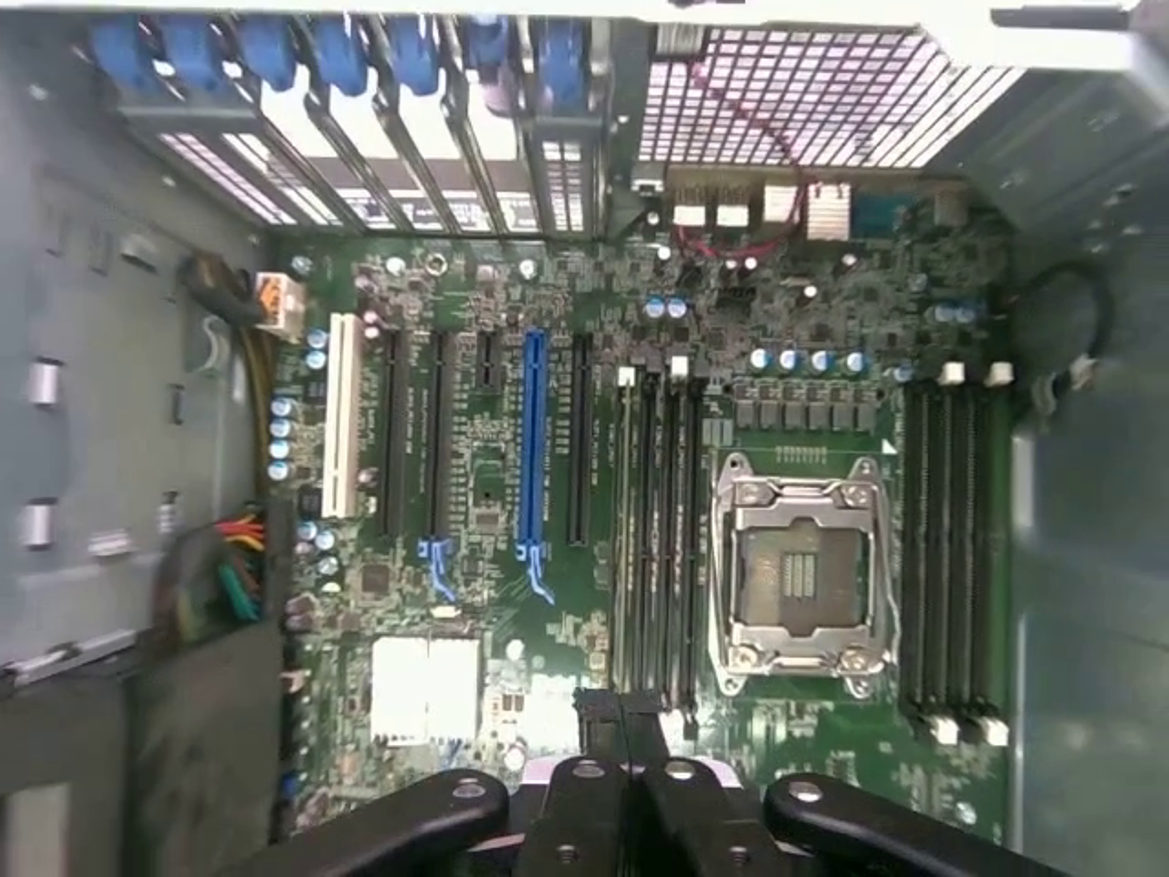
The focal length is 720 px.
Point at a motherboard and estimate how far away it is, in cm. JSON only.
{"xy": [667, 470], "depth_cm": 30.9}
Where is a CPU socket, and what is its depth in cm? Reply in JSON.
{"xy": [800, 589], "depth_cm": 30.6}
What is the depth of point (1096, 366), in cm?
26.2
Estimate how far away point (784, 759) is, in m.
0.305
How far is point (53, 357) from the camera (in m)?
0.197
